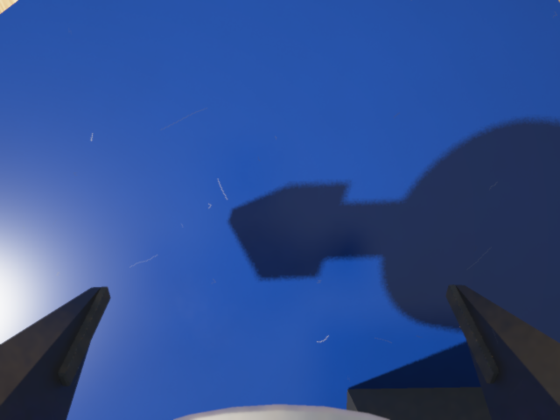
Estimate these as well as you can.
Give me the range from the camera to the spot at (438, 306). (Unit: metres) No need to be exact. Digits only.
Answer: 0.19
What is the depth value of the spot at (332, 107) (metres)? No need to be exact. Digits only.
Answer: 0.18
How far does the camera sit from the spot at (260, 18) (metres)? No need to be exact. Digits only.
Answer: 0.17
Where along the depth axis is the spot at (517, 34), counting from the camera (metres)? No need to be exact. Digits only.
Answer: 0.18
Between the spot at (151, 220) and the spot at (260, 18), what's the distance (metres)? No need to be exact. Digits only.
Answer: 0.09
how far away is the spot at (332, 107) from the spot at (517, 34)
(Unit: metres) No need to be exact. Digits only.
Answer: 0.08
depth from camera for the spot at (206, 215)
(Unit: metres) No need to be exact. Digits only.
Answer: 0.18
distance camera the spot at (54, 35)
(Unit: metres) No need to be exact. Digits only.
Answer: 0.17
